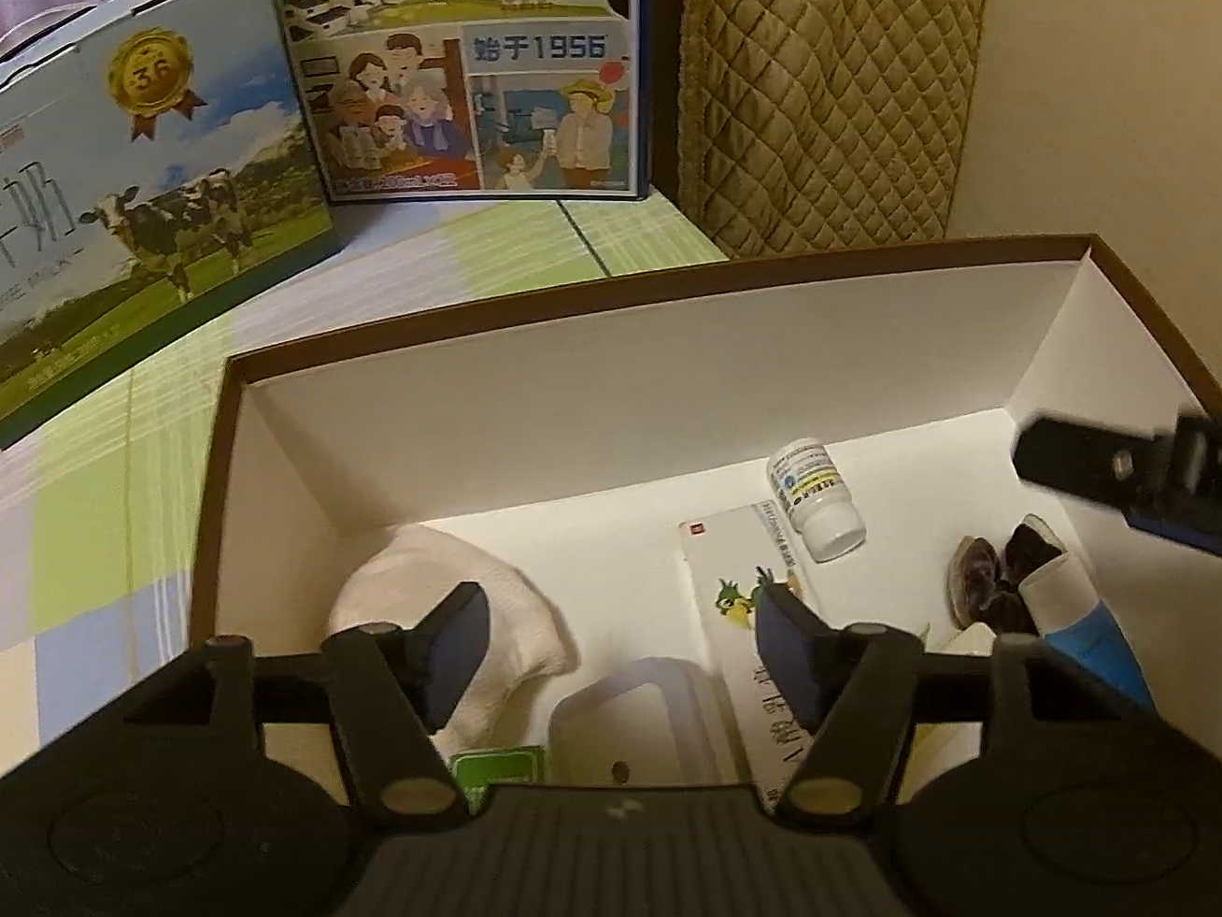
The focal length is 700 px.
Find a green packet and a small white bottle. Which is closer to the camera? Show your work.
Green packet: at (484, 766), depth ≈ 19.2 cm
Small white bottle: at (806, 479), depth ≈ 28.2 cm
Comparison: 19.2 < 28.2
Closer to the camera: green packet
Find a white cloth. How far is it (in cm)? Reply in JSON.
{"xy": [421, 565], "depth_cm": 24.6}
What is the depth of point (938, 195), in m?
0.74
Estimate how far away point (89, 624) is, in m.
0.26
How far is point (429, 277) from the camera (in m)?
0.40
